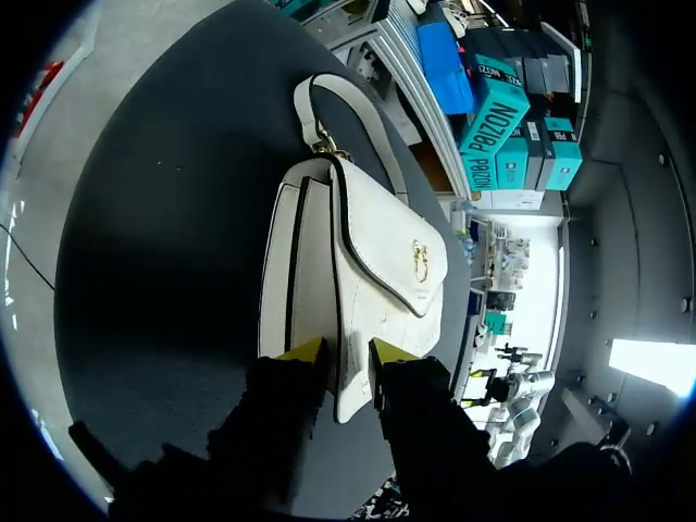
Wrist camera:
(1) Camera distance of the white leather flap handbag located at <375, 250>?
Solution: The distance between the camera and the white leather flap handbag located at <375, 250> comes out to 11.8 cm.
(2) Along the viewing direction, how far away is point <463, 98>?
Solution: By my estimate, point <463, 98> is 48.2 cm from the camera.
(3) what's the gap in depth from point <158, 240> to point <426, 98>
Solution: The depth of point <426, 98> exceeds that of point <158, 240> by 43.4 cm.
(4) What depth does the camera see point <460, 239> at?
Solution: In this image, the depth of point <460, 239> is roughly 409.1 cm.
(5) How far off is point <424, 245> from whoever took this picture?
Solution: The depth at point <424, 245> is 17.6 cm.
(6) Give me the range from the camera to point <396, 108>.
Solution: In camera coordinates, point <396, 108> has a depth of 99.6 cm.
